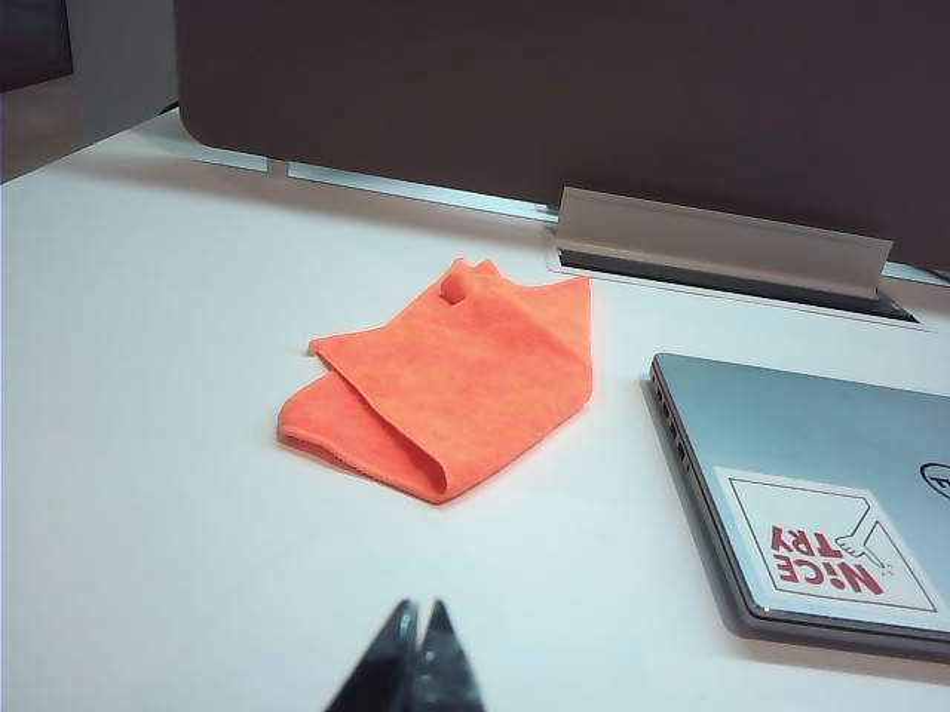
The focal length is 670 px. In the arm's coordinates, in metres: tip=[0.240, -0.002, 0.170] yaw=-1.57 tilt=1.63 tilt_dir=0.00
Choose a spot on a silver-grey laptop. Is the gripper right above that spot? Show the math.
Silver-grey laptop: pixel (831, 497)
Going straight down, the gripper lands: below the image
Error right in the image ≈ 0.212 m
Error up in the image ≈ 0.227 m
Image right, in the arm's axes = (cos(yaw), sin(yaw)) = (cos(-1.57), sin(-1.57)) = (0.001, -1.000)
Image up, in the arm's axes = (-sin(yaw), cos(yaw)) = (1.000, 0.001)
Move = error right * image right + error up * image up = 0.212 * (0.001, -1.000) + 0.227 * (1.000, 0.001) = (0.227, -0.212) m
Goal = tip + move = (0.240, -0.002) + (0.227, -0.212) = (0.467, -0.214) m
Length of the move = sqrt(0.227^2 + (-0.212)^2) = 0.311 m
Lined up (within 0.02 m)? 0.311 >= 0.02, so no
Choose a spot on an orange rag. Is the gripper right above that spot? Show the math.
Orange rag: pixel (447, 378)
Going straight down, the gripper lands: below the image
Error right in the image ≈ 0.000 m
Error up in the image ≈ 0.312 m
Image right, in the arm's axes = (cos(yaw), sin(yaw)) = (cos(-1.57), sin(-1.57)) = (0.001, -1.000)
Image up, in the arm's axes = (-sin(yaw), cos(yaw)) = (1.000, 0.001)
Move = error right * image right + error up * image up = 0.000 * (0.001, -1.000) + 0.312 * (1.000, 0.001) = (0.312, 0.000) m
Goal = tip + move = (0.240, -0.002) + (0.312, 0.000) = (0.552, -0.002) m
Length of the move = sqrt(0.312^2 + 0.000^2) = 0.312 m
Lined up (within 0.02 m)? 0.312 >= 0.02, so no
